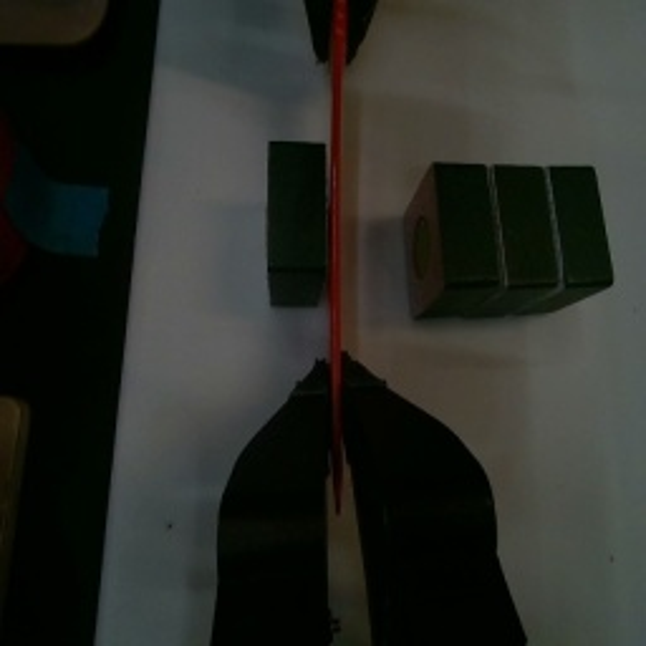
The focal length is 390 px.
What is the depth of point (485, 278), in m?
0.13
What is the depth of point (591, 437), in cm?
16.3
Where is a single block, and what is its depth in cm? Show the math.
Position in the image: (301, 220)
Edge pixels: (268, 224), (326, 224)
Apparent size = 326 - 268 = 58 px
Real size ≈ 1.9 cm
Distance = focal length × real size / apparent size = 390 × 1.9 / 58 = 12.8 cm
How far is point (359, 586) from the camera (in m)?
0.14
